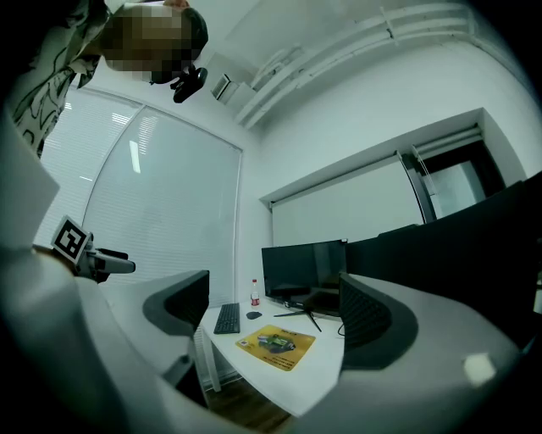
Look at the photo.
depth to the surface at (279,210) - 4.4 feet
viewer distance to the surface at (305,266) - 2.2 feet
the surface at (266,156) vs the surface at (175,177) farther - The surface at (266,156)
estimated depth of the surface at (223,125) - 4.1 feet
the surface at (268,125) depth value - 5.4 feet
